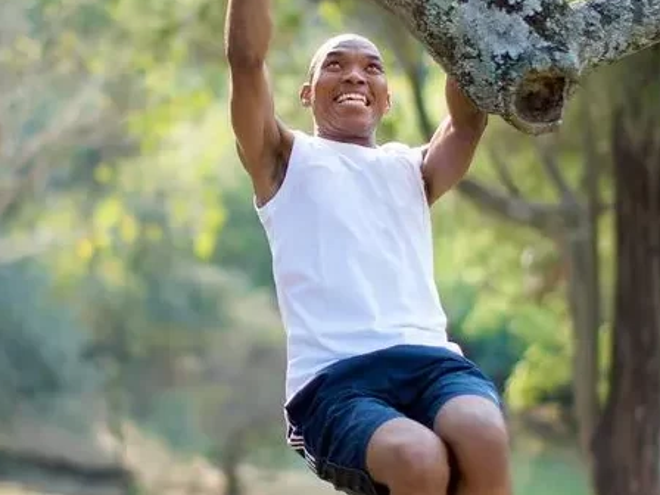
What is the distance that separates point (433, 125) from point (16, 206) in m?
10.4

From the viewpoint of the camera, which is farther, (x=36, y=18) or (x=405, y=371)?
(x=36, y=18)

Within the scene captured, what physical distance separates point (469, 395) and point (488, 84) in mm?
787

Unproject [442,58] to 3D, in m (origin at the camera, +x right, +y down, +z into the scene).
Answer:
(0.29, -0.49, 4.32)

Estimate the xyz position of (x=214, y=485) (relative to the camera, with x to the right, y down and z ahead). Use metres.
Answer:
(-1.84, 3.78, 26.34)

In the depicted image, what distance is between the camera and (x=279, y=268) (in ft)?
15.0

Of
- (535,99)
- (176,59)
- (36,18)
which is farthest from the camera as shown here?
(36,18)

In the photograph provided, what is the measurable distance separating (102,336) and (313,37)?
10183 millimetres

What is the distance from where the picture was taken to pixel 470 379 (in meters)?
4.38

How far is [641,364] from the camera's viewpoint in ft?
41.3

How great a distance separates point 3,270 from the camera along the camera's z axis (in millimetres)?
24471

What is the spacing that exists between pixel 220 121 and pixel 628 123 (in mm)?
10419

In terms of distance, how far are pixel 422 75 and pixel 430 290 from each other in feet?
30.9

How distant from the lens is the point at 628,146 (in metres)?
12.5

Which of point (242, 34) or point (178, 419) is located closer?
point (242, 34)

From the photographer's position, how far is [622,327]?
1267 centimetres

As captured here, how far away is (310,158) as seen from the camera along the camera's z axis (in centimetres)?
464

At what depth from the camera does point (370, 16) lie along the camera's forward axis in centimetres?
1396

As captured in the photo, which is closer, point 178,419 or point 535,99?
point 535,99

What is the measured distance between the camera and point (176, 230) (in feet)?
87.4

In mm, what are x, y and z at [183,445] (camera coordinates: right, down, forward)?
(-2347, 3174, 26531)

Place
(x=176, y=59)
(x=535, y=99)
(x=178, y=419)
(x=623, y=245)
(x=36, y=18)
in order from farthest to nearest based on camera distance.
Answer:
(x=178, y=419), (x=36, y=18), (x=176, y=59), (x=623, y=245), (x=535, y=99)

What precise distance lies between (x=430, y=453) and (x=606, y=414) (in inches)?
351
